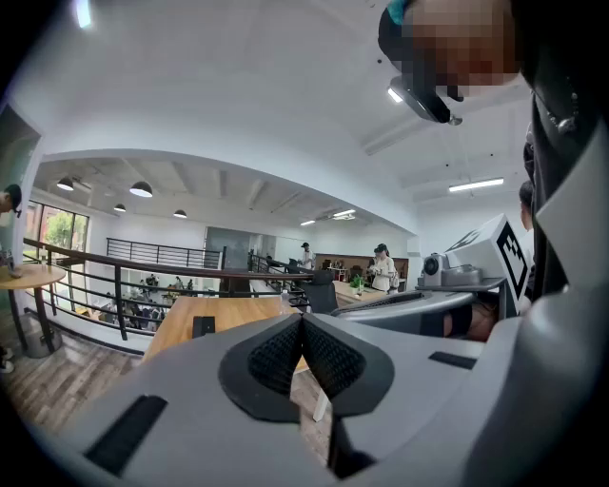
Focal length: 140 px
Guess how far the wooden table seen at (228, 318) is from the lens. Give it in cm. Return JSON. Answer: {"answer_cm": 86.1}
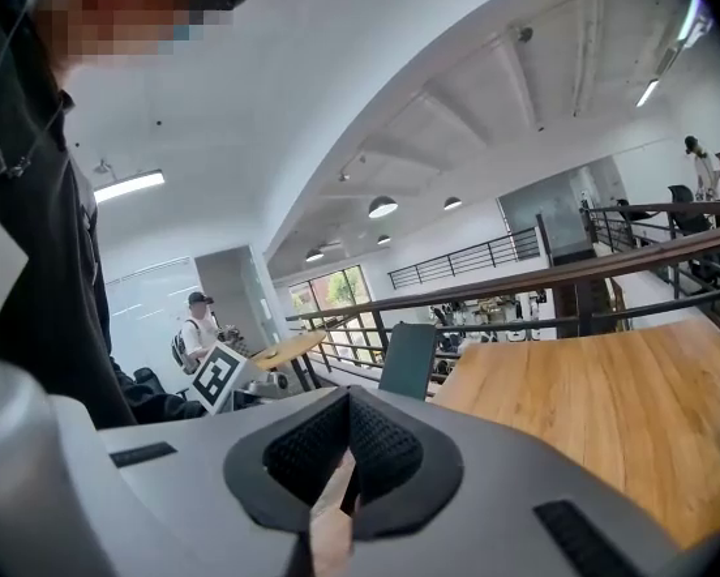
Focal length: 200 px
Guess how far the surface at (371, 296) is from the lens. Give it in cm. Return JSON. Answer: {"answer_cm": 644.3}
